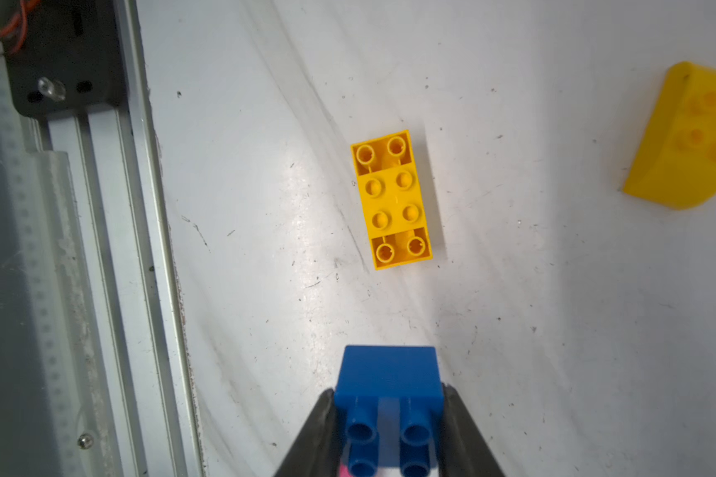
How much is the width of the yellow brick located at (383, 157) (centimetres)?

Approx. 3.1 cm.

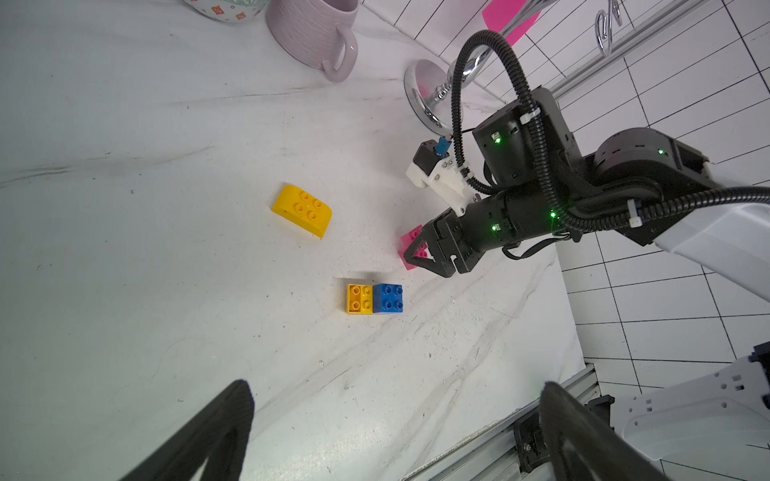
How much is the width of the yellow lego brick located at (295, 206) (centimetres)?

Approx. 3.5 cm.

